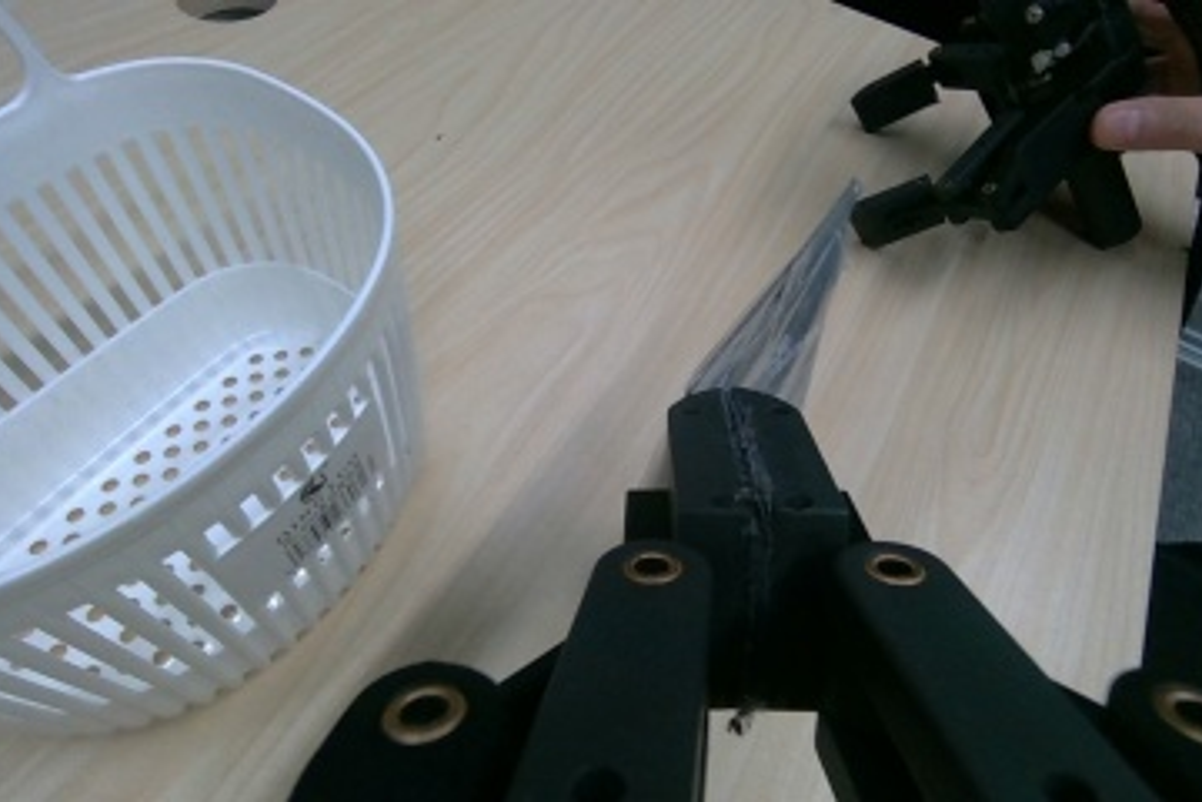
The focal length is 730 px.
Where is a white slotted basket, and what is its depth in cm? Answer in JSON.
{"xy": [292, 466], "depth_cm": 15.3}
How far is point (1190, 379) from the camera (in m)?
1.231
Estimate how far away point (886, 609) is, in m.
0.066
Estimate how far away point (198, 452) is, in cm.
23.5
